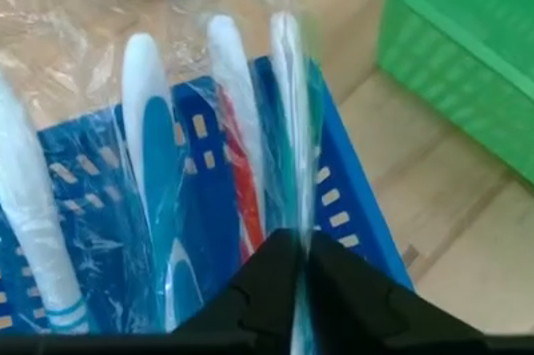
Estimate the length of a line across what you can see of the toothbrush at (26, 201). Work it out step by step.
Actual size ≈ 1.1 cm
Edges: (3, 210), (50, 193)
Size in the image = √((50 − 3)² + (210 − 193)²) = 50 px
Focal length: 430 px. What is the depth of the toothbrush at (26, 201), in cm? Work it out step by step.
Depth = focal length × actual size ÷ size in the image = 430 × 1.1 ÷ 50 = 9.5 cm
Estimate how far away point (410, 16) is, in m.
0.133
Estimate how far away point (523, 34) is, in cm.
18.8
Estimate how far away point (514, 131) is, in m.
0.146
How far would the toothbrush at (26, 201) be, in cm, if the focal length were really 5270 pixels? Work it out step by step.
Depth = focal length × actual size ÷ size in the image = 5270 × 1.1 ÷ 50 = 115.9 cm
